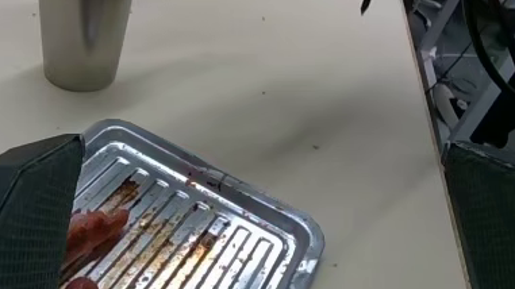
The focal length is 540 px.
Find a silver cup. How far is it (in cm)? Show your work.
Position in the image: (85, 3)
Opposite edges: (39, 11), (129, 11)
Size in pixels = 129 − 39 = 90 px
Physical size ≈ 5.1 cm
Distance = focal length × physical size / size in pixels = 540 × 5.1 / 90 = 30.6 cm
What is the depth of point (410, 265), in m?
0.29
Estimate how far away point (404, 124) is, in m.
0.40
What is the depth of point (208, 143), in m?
0.33
